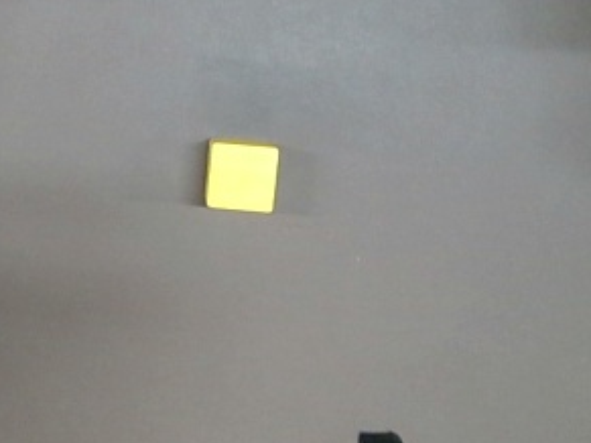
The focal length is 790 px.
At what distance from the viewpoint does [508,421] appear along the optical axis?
700mm

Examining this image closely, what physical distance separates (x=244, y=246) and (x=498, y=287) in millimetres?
211

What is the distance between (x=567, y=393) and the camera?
2.306ft

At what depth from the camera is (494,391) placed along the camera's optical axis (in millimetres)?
694

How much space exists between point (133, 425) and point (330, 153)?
0.912 ft

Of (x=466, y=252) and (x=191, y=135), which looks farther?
(x=466, y=252)

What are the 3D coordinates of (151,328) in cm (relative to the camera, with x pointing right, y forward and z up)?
(-11.9, 64.3, -8.7)

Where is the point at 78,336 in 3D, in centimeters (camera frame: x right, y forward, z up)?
(-17.9, 63.6, -9.4)

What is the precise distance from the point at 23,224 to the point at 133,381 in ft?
0.518

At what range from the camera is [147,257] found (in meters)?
0.633

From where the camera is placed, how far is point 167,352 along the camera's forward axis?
64.9cm

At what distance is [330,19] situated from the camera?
621 millimetres

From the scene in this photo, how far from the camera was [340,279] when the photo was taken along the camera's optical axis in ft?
2.161

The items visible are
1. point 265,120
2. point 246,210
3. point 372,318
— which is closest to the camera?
point 246,210

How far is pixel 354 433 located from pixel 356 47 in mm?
319

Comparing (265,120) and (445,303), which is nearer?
(265,120)

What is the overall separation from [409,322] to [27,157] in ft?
1.112

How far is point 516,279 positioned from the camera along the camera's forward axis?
67.9 cm

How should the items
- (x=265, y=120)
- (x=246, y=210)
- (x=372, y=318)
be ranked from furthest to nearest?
(x=372, y=318)
(x=265, y=120)
(x=246, y=210)

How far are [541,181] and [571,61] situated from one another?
0.098 metres

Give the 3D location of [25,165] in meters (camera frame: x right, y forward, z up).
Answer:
(-0.216, 0.606, 0.044)

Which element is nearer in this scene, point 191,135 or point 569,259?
point 191,135

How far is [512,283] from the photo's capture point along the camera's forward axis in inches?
26.75
